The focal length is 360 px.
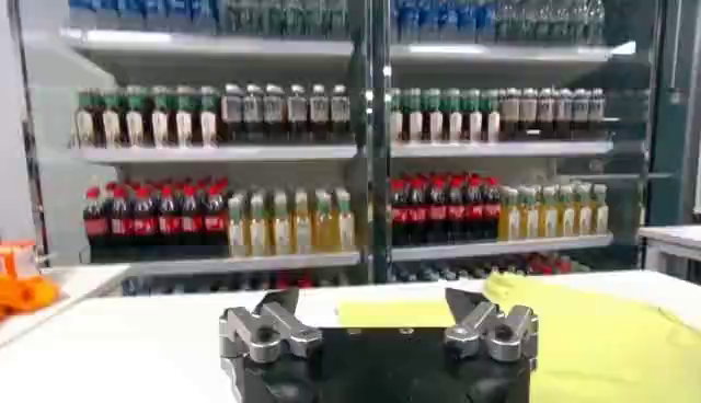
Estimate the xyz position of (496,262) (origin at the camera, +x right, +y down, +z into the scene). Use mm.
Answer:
(626, 242, 1554)

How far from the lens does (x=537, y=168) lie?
5.588ft

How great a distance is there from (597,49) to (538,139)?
16.62 inches

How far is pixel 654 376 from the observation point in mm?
422

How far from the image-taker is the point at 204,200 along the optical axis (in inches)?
46.36

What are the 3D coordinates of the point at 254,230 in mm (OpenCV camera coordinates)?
(-320, 81, 1195)

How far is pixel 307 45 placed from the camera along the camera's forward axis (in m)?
1.205

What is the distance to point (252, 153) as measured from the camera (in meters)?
1.167

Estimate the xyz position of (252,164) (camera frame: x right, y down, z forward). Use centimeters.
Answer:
(-39.9, -16.6, 145.6)

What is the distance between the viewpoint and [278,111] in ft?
3.973

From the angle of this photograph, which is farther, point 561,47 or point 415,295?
point 561,47

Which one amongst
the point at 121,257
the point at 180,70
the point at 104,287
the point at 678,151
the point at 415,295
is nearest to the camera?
the point at 415,295

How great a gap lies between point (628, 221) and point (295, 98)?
4.264 ft

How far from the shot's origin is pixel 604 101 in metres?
1.373

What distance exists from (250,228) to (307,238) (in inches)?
7.53

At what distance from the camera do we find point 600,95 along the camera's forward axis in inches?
53.83

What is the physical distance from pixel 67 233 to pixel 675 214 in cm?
323.8

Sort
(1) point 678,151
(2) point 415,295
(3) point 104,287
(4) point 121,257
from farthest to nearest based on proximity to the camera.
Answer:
(1) point 678,151 → (4) point 121,257 → (3) point 104,287 → (2) point 415,295

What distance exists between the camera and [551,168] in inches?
67.43

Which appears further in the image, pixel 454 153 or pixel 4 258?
pixel 454 153

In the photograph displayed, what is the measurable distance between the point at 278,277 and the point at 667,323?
111.2 centimetres

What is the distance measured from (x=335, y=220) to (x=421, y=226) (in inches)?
12.16

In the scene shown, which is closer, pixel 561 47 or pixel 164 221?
pixel 164 221
